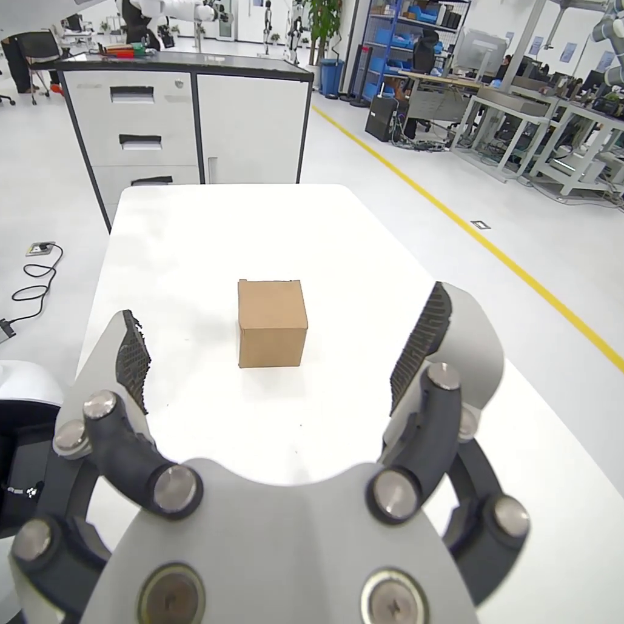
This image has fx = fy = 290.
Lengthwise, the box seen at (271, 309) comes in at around one hundred nine millimetres.
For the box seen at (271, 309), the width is seventy-eight millimetres.
